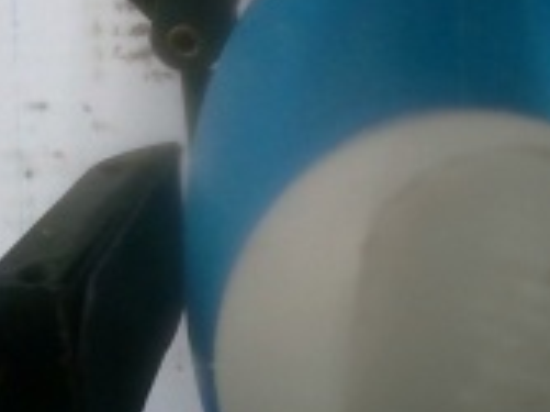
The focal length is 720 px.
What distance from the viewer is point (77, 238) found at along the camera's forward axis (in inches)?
3.64

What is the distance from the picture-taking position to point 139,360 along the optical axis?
10.2 centimetres

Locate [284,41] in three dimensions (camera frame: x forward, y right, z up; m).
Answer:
(0.076, 0.001, 0.018)

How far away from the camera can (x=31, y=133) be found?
1.135 feet

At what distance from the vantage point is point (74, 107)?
0.341m

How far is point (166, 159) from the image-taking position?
0.115m

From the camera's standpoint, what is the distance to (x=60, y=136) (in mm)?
344

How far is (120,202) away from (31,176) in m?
0.264

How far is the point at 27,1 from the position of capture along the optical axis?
33.7 centimetres

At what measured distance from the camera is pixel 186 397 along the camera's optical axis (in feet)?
1.162

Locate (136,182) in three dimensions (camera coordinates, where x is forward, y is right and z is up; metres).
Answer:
(0.107, -0.020, 0.003)

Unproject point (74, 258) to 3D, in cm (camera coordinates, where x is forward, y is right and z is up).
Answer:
(8.8, -2.4, -0.6)

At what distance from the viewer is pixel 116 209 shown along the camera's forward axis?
3.91 inches
